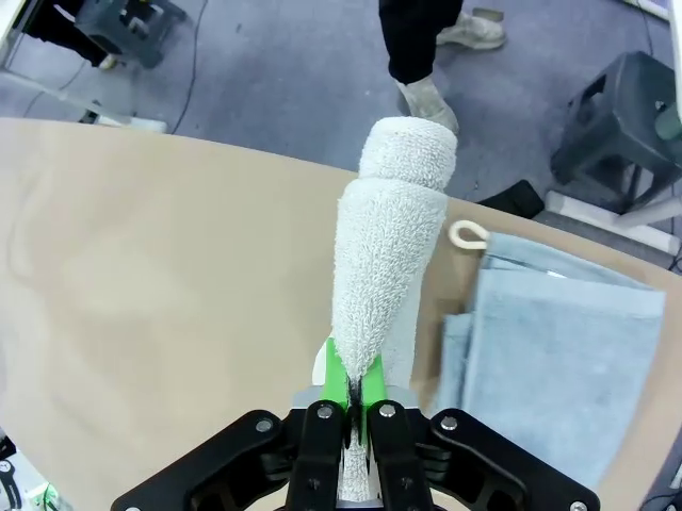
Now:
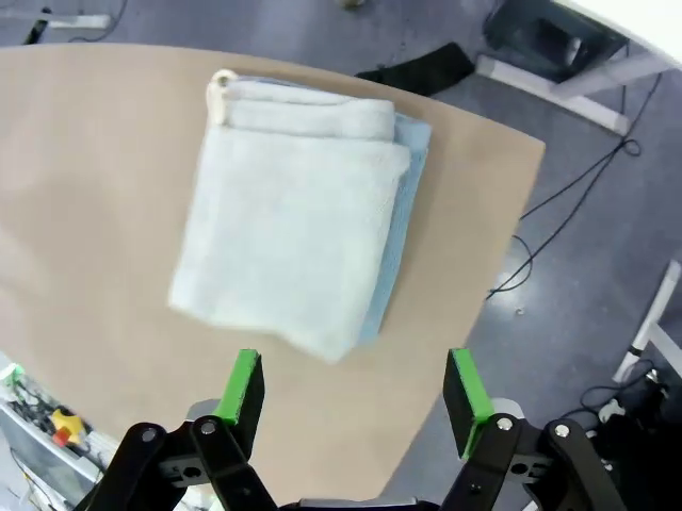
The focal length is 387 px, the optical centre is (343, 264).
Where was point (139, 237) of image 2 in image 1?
hidden
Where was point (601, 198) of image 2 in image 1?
hidden
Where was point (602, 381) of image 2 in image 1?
[660, 491]
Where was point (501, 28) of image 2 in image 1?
[570, 164]
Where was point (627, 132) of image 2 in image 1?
[678, 252]
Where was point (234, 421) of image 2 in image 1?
on the gripper
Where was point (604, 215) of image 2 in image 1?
hidden
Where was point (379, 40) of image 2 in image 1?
[454, 178]
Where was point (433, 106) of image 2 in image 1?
[654, 273]
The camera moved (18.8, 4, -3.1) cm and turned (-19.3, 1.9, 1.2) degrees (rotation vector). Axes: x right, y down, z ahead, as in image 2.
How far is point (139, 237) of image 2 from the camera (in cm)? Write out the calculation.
Same point in image 1: hidden, so can't triangulate
Estimated depth: about 38.3 cm
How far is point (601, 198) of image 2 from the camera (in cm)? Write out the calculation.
Same point in image 1: hidden, so can't triangulate
Estimated depth: about 102.8 cm
